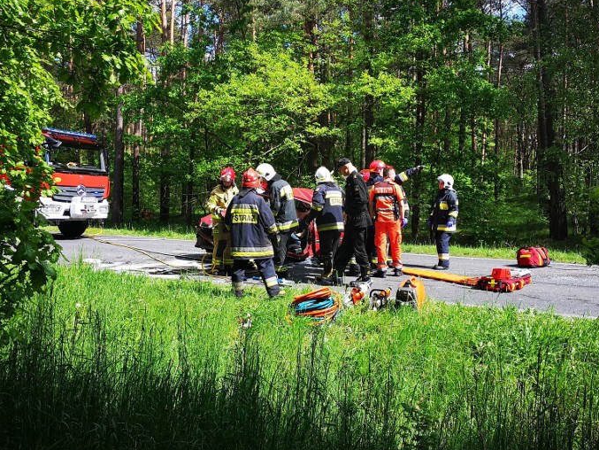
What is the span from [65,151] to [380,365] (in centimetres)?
1444

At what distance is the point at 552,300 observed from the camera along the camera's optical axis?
766 centimetres

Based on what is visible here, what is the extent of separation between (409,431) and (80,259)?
671cm

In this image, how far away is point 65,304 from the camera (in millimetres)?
5828

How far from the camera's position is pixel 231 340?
208 inches

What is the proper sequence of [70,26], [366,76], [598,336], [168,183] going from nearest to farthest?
[70,26]
[598,336]
[366,76]
[168,183]

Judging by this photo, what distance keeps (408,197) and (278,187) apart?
1134cm

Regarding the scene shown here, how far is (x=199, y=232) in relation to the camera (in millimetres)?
11317

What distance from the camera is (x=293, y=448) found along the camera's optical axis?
2.99 metres

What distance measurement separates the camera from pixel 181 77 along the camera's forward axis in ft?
77.5

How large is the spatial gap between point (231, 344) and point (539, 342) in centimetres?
300

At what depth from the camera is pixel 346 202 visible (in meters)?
9.30

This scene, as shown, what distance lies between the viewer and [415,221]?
20.5m

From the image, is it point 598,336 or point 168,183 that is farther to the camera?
point 168,183

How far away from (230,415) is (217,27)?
79.0 ft

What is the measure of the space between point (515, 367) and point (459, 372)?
61cm

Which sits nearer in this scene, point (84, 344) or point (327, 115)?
point (84, 344)

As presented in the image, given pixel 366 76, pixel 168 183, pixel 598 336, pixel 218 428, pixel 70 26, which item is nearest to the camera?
pixel 218 428

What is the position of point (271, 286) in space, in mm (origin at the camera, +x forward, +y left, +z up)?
(7159, 382, -829)

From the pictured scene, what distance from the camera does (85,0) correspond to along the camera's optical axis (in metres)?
4.44

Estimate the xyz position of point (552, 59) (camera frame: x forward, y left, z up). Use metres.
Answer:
(17.08, -8.25, 5.38)

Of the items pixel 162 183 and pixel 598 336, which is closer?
pixel 598 336

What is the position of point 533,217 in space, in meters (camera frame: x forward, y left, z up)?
(24.02, -10.66, 0.35)
